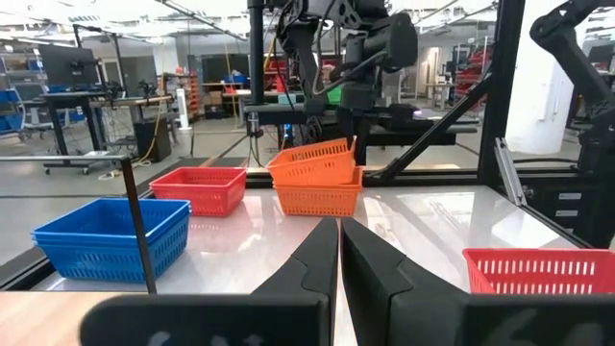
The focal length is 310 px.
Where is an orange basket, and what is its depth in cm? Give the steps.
Pixel: (317, 163)
Opposite edges: (269, 171), (353, 159)
Size in pixels = √((353 − 269)² + (171 − 159)²) = 85 px
True size ≈ 14.9 cm
Depth = focal length × true size ÷ size in pixels = 310 × 14.9 ÷ 85 = 54.3 cm
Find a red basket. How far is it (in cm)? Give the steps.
Pixel: (174, 185)
Opposite edges: (154, 191), (244, 191)
Size in pixels = 244 − 154 = 90 px
True size ≈ 16.0 cm
Depth = focal length × true size ÷ size in pixels = 310 × 16.0 ÷ 90 = 55.1 cm
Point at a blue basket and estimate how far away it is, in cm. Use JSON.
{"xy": [86, 240], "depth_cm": 35.5}
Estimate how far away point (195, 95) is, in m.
4.12
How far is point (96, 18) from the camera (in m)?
3.74
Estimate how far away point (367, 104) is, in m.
0.49
